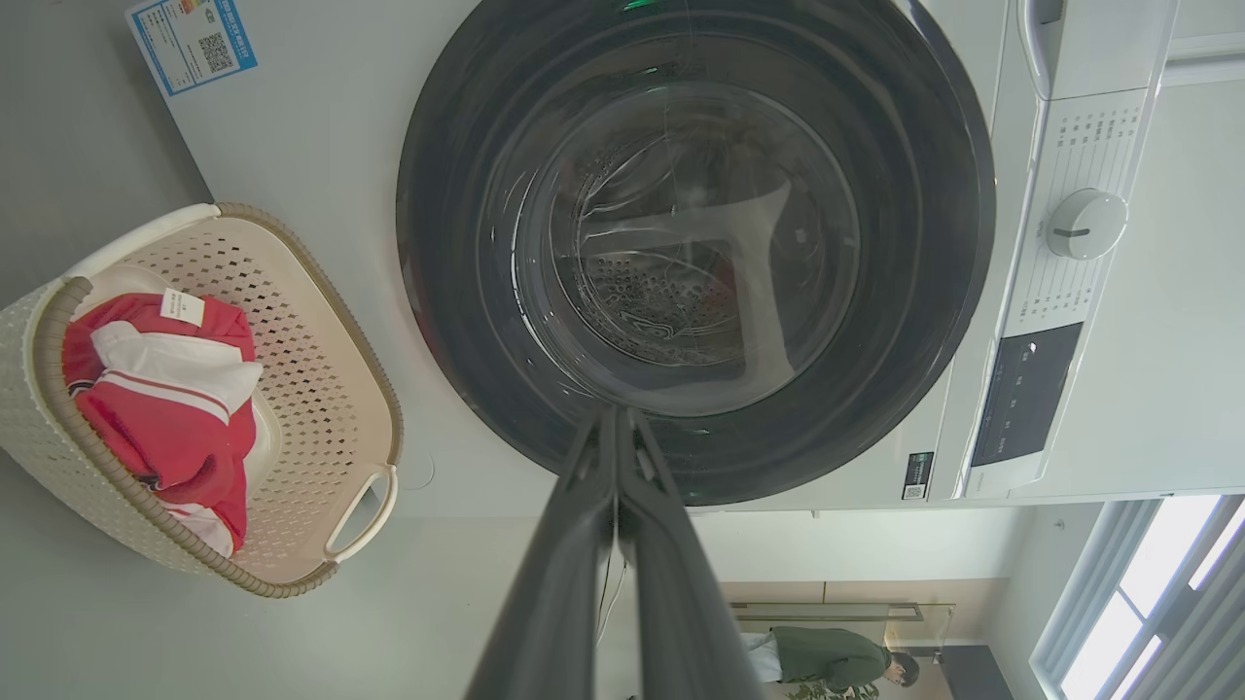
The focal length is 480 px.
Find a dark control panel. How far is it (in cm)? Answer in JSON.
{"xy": [1022, 393], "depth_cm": 39.3}
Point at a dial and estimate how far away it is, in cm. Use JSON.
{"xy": [1073, 224], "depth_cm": 32.0}
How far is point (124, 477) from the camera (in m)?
0.25
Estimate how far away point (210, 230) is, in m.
0.36
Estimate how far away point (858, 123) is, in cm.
34.7
